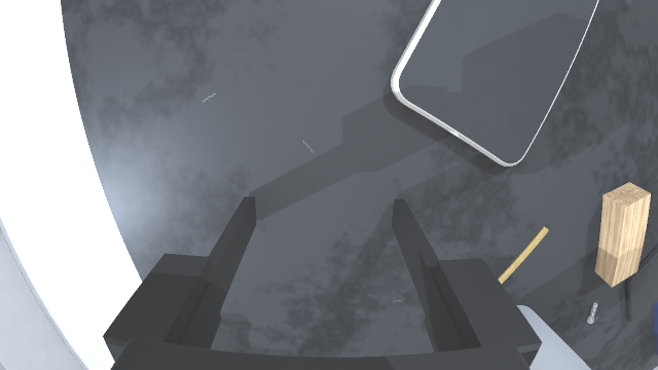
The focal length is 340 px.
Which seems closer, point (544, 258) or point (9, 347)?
point (544, 258)

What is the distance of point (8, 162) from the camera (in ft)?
2.47

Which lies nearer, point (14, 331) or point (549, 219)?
point (549, 219)

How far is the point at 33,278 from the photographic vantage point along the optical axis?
0.91 metres

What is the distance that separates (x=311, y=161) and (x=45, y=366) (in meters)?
1.55

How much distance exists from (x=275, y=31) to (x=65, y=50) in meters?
0.92

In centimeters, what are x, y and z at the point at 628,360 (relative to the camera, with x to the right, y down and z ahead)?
(34.6, 20.2, 23.7)

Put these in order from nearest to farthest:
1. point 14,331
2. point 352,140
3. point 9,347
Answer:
1. point 352,140
2. point 9,347
3. point 14,331

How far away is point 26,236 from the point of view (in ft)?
2.78

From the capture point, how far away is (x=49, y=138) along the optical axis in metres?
0.74

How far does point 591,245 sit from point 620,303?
0.10 meters

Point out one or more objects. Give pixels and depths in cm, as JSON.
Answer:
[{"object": "bolt", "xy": [592, 313], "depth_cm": 19.2}, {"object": "block", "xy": [622, 232], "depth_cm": 14.7}]

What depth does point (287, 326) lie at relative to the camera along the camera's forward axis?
0.18 m

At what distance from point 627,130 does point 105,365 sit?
167.1cm

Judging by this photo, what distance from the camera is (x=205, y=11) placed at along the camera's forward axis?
125mm

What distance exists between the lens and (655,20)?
0.399 feet

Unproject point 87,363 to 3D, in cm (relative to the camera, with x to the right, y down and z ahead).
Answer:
(-107.1, 79.2, 106.8)

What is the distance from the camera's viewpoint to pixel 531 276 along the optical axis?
0.586 feet
